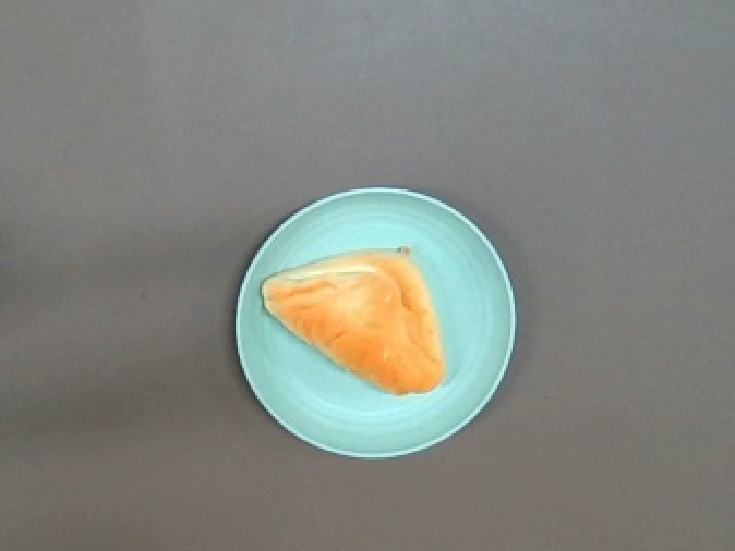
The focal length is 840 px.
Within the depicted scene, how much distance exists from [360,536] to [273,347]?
0.170 metres

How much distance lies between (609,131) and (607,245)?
0.268 feet

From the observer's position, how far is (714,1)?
60.4 cm

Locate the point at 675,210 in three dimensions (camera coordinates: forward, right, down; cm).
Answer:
(63.0, 22.1, -4.8)

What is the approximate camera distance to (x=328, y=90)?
0.589 metres

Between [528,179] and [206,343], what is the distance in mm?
262

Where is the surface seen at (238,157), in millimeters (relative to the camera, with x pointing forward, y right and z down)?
(591, -92, -84)

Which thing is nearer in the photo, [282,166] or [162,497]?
[282,166]

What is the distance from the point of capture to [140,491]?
24.86 inches

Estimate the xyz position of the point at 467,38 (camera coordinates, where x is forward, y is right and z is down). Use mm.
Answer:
(592, 69, -166)

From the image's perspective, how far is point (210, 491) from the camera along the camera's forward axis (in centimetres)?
63.7

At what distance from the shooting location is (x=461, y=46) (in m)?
0.592

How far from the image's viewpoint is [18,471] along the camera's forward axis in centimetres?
61.9

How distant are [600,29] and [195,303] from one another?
34.7cm

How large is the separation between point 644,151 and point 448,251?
0.158m

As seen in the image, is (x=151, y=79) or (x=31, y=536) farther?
(x=31, y=536)

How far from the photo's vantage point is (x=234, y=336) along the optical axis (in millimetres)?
615

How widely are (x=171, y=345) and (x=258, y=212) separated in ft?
0.388

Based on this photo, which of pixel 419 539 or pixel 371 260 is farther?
pixel 419 539

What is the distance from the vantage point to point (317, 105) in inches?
23.23

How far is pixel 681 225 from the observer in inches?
24.90
